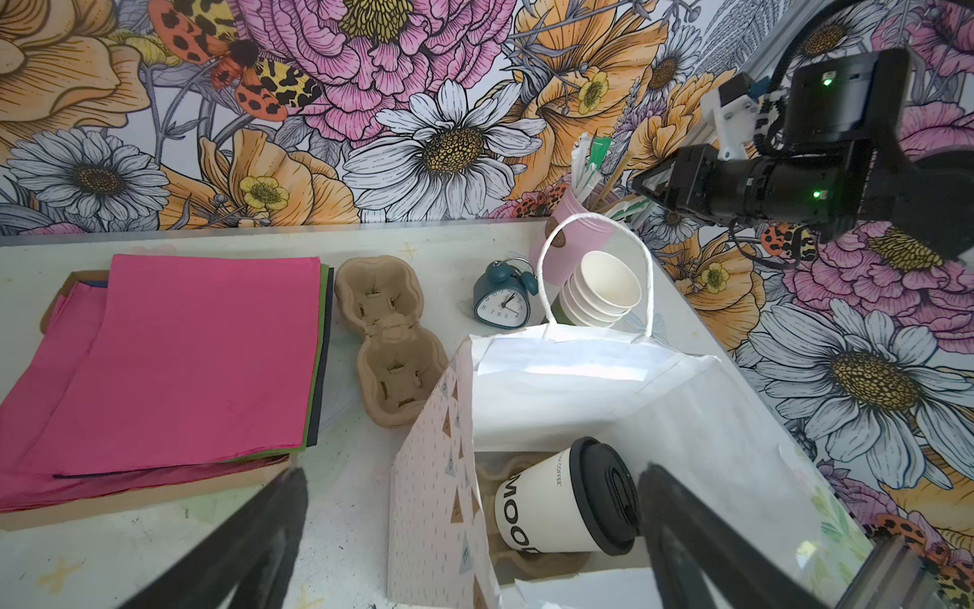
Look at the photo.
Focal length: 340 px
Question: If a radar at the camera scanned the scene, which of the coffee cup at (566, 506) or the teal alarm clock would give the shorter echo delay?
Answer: the coffee cup

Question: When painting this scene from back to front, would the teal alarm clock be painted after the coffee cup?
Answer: no

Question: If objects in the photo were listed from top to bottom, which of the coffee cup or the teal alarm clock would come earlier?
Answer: the teal alarm clock

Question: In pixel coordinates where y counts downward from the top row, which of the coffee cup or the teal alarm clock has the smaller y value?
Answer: the teal alarm clock

